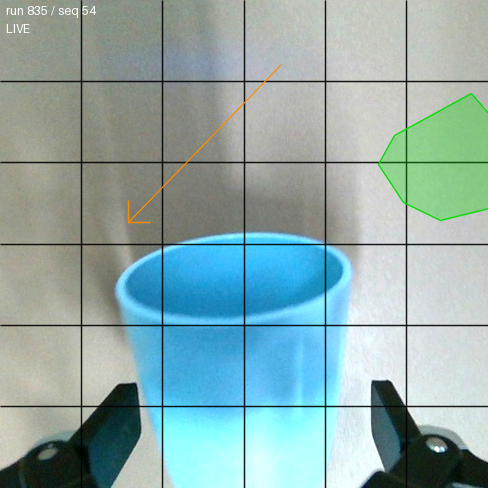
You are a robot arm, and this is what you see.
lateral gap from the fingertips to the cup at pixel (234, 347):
3 mm left
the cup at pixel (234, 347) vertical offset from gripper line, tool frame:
37 mm up
